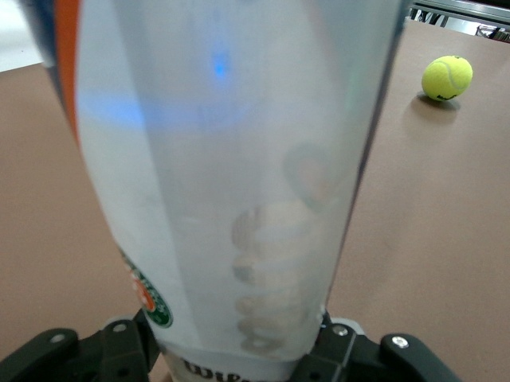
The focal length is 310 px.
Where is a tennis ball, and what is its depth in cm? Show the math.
Pixel: (447, 77)
Edge pixels: (437, 59), (455, 95)
Apparent size = √((455 - 437)² + (95 - 59)²) = 40 px
Actual size ≈ 6.2 cm
Distance = focal length · actual size / apparent size = 310 · 6.2 / 40 = 48.0 cm
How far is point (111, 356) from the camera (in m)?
0.092
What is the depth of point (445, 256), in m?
0.258
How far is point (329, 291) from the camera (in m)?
0.139
